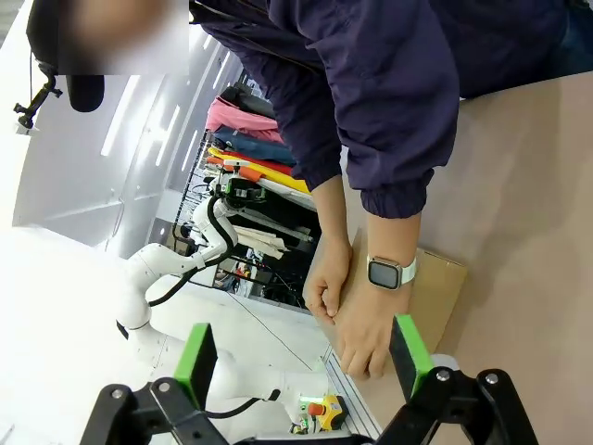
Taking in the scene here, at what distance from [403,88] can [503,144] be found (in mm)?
252

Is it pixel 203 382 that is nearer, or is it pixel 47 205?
pixel 203 382

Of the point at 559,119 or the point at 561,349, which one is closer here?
the point at 561,349

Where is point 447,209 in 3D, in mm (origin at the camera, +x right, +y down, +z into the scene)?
(252, -34, 526)

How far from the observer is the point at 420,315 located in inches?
16.70

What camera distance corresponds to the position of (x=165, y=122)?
15.532ft

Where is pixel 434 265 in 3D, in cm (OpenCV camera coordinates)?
(18.0, 4.8, 41.5)

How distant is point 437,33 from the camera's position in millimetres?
267

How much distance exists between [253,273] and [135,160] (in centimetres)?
227.6

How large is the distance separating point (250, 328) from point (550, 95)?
1987mm

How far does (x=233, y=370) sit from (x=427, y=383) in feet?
3.089

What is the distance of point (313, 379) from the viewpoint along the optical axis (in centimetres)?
101.6

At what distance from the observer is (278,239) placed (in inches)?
85.51

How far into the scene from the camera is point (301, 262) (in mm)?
2795

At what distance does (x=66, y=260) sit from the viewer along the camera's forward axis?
1.761m

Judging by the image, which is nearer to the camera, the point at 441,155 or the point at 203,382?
the point at 203,382

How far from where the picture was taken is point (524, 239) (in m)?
0.347
